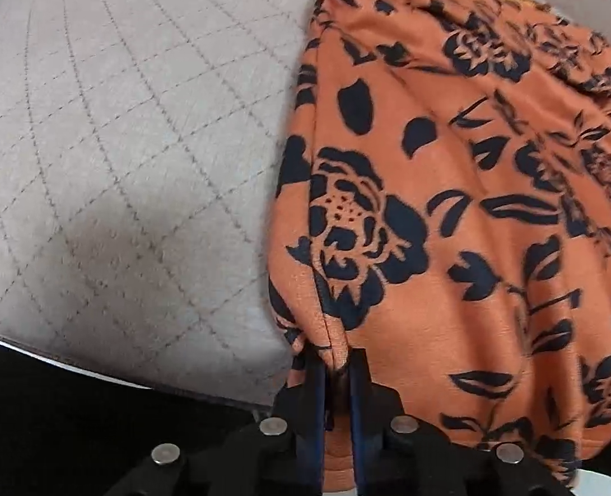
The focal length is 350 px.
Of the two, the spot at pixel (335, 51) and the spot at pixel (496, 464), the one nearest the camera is the spot at pixel (496, 464).
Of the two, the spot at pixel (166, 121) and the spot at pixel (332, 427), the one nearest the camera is the spot at pixel (332, 427).
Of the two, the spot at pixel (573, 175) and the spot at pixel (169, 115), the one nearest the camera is the spot at pixel (169, 115).
